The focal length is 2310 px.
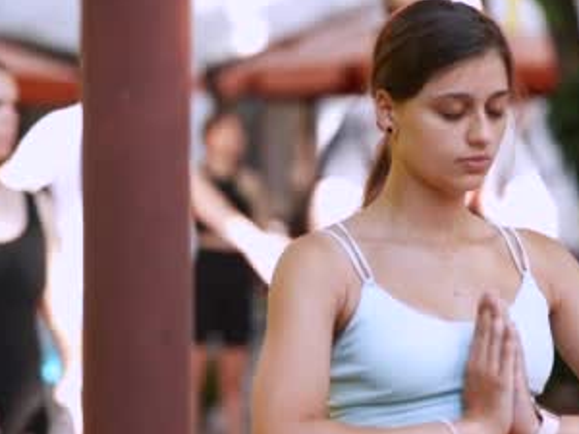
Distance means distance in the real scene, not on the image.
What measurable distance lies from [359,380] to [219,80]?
13.0 m

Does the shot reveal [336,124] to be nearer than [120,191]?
No

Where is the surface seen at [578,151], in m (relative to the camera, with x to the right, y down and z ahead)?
(1.72, -0.39, 13.81)

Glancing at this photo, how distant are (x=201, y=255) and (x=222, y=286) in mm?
219

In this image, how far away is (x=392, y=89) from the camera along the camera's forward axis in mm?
3215

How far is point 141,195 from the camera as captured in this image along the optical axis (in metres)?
3.36

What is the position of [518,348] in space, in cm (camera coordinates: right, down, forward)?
(30, 17, 306)

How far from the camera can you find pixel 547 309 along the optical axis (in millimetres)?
3272

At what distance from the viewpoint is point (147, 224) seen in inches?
132

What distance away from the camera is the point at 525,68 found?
14.9m

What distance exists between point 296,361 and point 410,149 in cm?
35

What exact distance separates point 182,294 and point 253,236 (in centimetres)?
230

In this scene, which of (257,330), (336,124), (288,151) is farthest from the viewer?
(288,151)

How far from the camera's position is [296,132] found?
23928mm

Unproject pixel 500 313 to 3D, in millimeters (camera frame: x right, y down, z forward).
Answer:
(279, 128, 3057)

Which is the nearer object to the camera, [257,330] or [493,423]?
[493,423]

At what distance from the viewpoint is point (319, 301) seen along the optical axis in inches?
121

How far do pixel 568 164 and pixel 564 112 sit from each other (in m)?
0.35

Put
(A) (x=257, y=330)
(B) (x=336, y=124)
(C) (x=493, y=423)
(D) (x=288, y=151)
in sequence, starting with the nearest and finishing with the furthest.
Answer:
(C) (x=493, y=423) < (B) (x=336, y=124) < (A) (x=257, y=330) < (D) (x=288, y=151)

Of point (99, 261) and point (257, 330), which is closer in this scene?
point (99, 261)

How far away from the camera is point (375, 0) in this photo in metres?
18.6

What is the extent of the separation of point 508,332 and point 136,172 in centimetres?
64

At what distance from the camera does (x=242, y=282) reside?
462 inches
